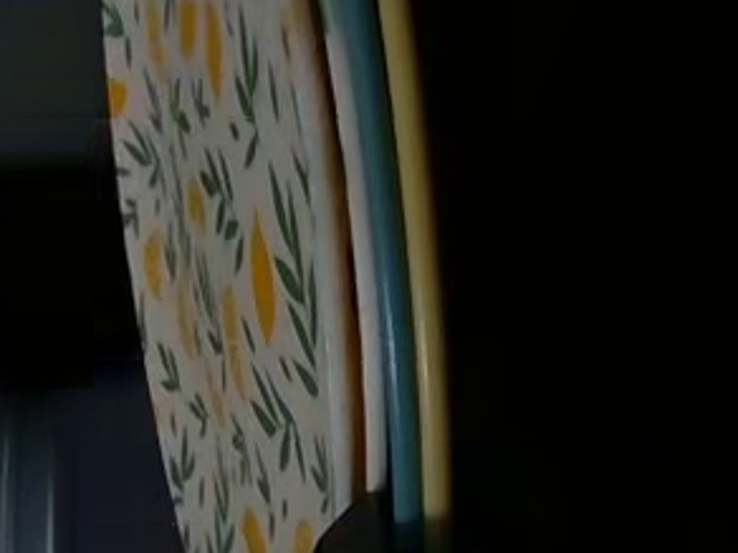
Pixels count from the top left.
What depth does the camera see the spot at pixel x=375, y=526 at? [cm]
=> Around 8.9 cm
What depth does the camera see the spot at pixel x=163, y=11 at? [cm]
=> Around 18.9 cm
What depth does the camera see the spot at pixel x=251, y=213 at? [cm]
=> Around 15.4 cm
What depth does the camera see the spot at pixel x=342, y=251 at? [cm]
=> Around 9.3 cm
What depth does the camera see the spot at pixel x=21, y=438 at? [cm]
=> Around 38.8 cm
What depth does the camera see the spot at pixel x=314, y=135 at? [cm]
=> Around 9.3 cm
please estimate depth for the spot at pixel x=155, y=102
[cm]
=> Around 20.4 cm
